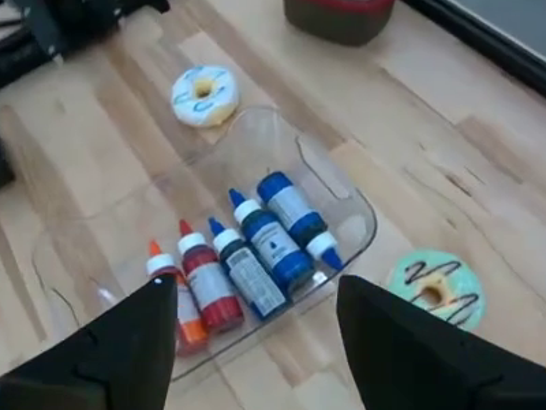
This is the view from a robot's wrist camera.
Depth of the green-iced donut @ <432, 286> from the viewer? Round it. Looks like 40 cm.
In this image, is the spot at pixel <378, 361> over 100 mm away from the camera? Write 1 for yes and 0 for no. 0
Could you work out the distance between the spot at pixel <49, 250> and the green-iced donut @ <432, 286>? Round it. 40 cm or so.
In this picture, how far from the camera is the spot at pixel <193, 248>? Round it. I'd estimate 42 cm.
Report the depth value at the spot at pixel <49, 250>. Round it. It's roughly 47 cm from the lens.
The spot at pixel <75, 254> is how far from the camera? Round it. Approximately 47 cm.
